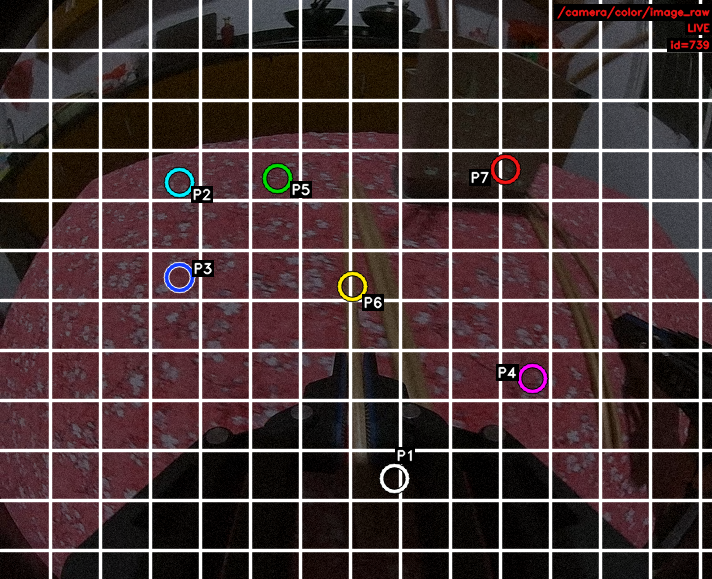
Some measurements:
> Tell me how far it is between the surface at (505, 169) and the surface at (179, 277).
Estimated: 26.5 centimeters.
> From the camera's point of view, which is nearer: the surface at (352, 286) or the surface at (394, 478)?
The surface at (394, 478) is closest.
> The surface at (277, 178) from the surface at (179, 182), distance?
11.4 centimeters
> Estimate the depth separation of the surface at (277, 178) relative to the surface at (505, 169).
By about 3.8 centimeters.
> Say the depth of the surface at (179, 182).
Close to 23.0 centimeters.
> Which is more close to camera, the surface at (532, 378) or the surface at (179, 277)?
I'd say the surface at (532, 378).
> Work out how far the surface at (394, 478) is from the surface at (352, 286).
They're about 10.4 centimeters apart.
